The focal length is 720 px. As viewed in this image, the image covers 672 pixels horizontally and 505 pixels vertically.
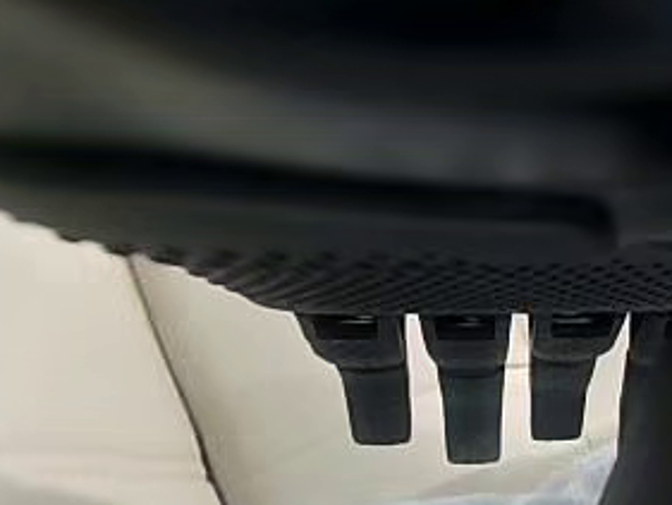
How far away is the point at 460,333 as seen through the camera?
128 mm

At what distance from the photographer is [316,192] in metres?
0.07

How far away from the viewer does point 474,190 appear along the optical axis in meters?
0.07

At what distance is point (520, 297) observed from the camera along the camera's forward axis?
0.09 m

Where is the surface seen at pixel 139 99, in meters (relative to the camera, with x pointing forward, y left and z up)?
(0.063, 0.014, 0.011)

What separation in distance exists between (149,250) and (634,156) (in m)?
0.05

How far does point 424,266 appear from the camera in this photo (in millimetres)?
83

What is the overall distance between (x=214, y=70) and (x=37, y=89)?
0.01 meters

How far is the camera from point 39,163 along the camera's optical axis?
71mm

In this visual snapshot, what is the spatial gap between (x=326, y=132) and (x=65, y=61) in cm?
1.8

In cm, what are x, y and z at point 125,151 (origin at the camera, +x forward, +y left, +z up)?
(6.8, 1.6, 0.8)

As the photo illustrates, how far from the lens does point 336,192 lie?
0.07 m

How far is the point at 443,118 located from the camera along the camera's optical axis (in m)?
0.06

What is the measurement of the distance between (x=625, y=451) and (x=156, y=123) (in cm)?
4.9

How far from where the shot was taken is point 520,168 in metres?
0.06

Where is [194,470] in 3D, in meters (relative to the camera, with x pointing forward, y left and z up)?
(0.401, 0.073, -0.115)
